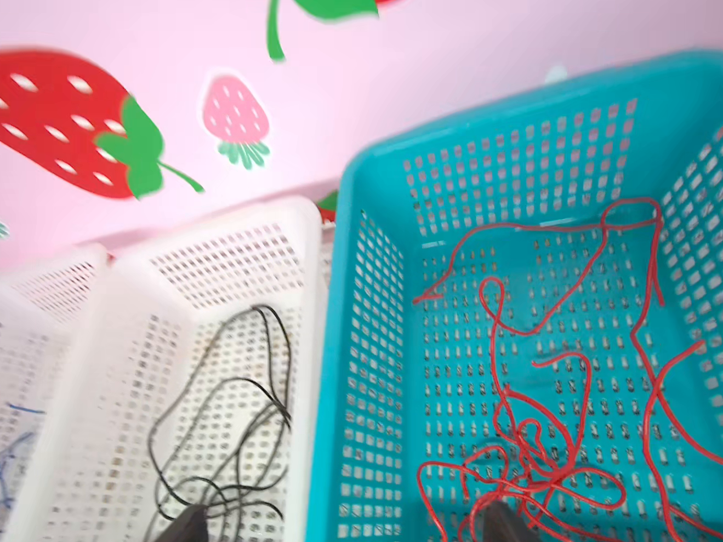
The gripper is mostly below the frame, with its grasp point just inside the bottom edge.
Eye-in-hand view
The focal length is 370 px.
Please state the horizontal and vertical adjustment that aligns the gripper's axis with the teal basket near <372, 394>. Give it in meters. It's 0.018 m to the right and 0.082 m down.
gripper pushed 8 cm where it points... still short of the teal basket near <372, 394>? yes
